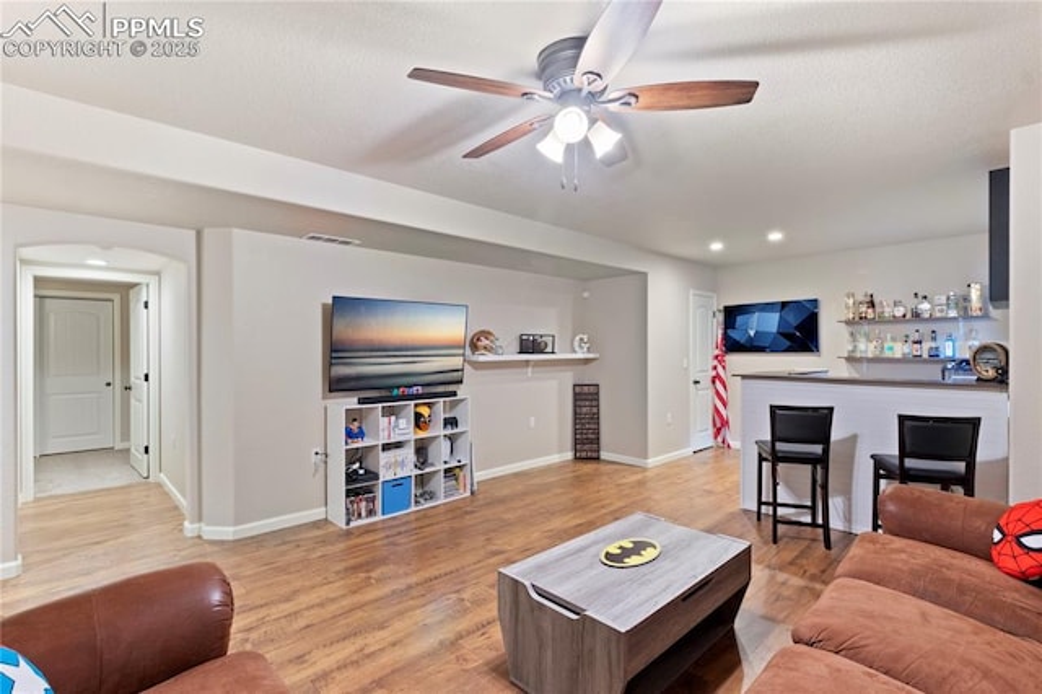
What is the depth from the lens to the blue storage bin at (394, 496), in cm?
415.6
